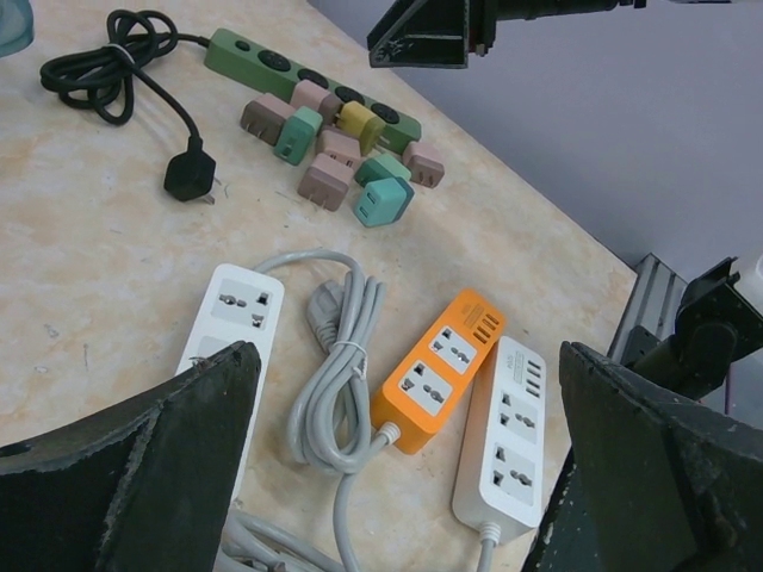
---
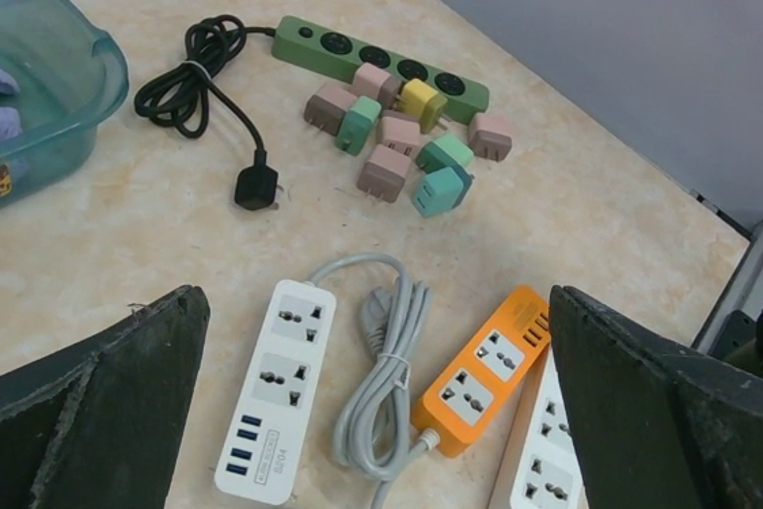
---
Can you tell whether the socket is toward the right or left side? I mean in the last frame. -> Left.
